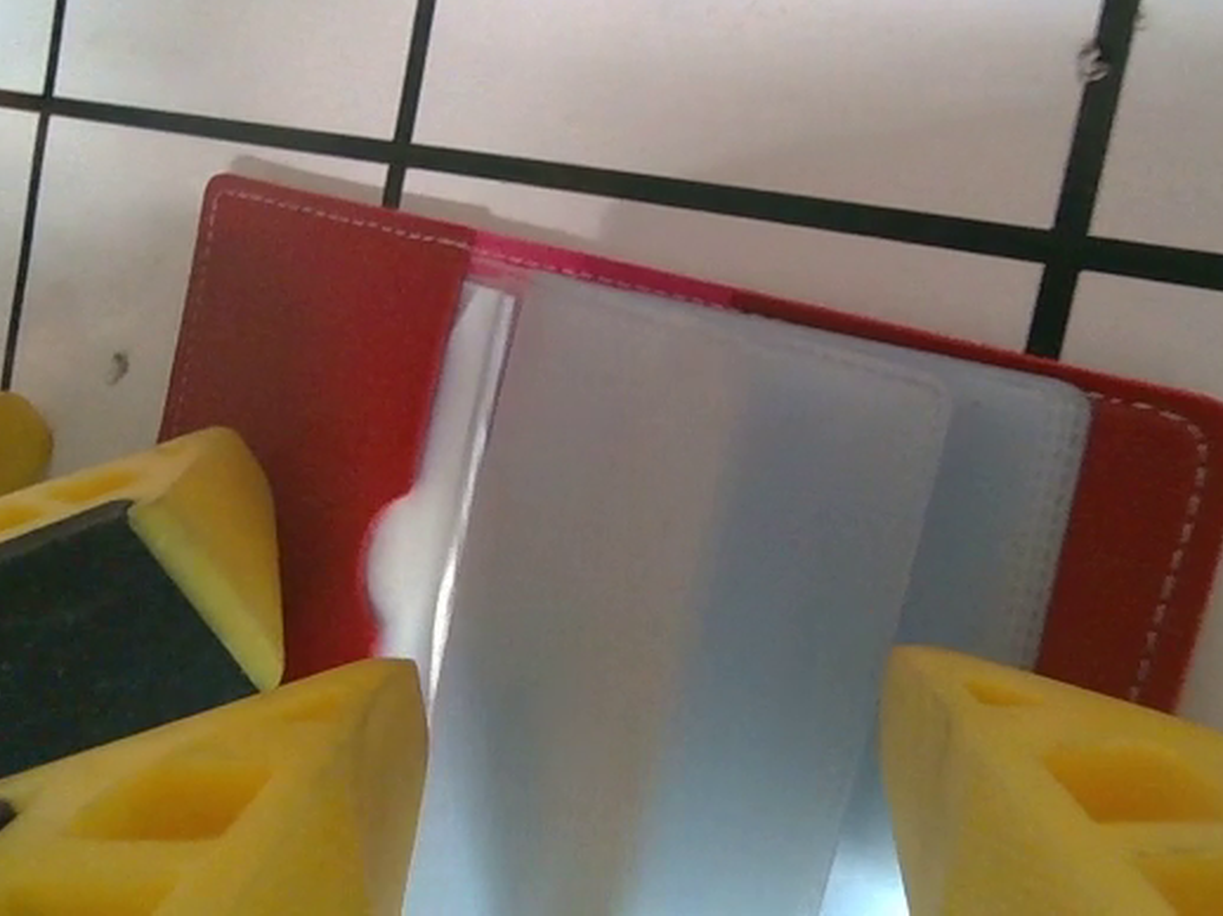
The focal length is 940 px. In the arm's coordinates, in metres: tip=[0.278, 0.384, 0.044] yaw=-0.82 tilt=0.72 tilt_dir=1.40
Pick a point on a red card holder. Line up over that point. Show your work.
Red card holder: at (322, 296)
Where the gripper would land: (738, 654)
Gap right in the image ≈ -0.068 m
Gap up in the image ≈ 0.050 m
Image right, in the arm's axes = (cos(yaw), sin(yaw)) = (cos(-0.82), sin(-0.82)) = (0.682, -0.731)
Image up, in the arm's axes = (-sin(yaw), cos(yaw)) = (0.731, 0.682)
Move = gap right × image right + gap up × image up = -0.068 × (0.682, -0.731) + 0.050 × (0.731, 0.682) = (-0.010, 0.084) m
Target = tip + move = (0.278, 0.384) + (-0.010, 0.084) = (0.268, 0.468) m
Length of the move = √((-0.010)² + 0.084²) = 0.085 m
Already lined up (within 0.02 m)? 0.085 ≥ 0.02, so no
